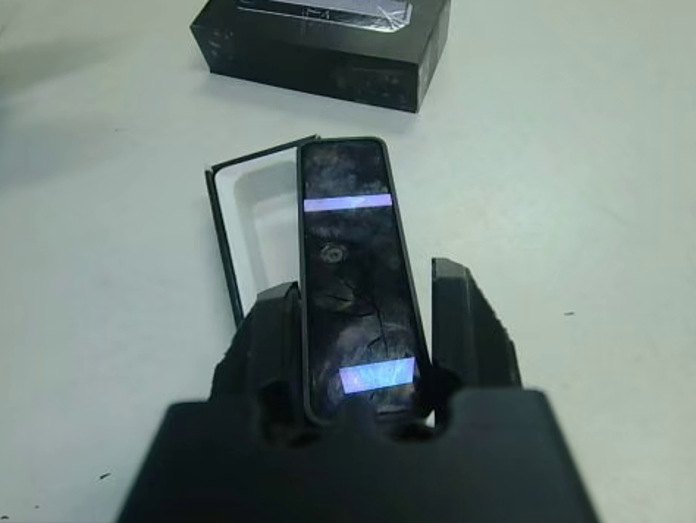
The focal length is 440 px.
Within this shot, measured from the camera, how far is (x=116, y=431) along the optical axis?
0.539 ft

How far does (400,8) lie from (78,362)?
0.727ft

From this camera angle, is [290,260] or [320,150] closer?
[320,150]

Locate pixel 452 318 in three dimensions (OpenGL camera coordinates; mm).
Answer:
(22, -12, -89)

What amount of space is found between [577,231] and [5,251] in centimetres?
26.0

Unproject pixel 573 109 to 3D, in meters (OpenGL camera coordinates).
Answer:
(0.108, 0.073, -0.212)

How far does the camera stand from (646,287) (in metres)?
0.165

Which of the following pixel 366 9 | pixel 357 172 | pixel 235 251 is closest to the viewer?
pixel 357 172

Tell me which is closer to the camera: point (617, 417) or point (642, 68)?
point (617, 417)

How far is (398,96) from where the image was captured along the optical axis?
0.221 metres

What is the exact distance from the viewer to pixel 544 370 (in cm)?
15.5

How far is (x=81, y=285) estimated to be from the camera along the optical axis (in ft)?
0.648

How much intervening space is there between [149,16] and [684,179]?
30.9cm

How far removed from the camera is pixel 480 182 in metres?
0.198

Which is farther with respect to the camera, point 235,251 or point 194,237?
point 194,237

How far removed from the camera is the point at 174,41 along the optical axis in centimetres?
27.2

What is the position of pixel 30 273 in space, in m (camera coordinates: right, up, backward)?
(-0.145, -0.006, -0.204)

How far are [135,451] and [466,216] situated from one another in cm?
16.2

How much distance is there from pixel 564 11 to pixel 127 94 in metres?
0.245

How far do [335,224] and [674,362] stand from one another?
13.3 centimetres

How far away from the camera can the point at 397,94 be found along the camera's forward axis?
0.221 metres

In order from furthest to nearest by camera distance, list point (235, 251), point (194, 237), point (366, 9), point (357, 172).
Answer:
point (366, 9)
point (194, 237)
point (235, 251)
point (357, 172)

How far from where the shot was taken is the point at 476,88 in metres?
0.226
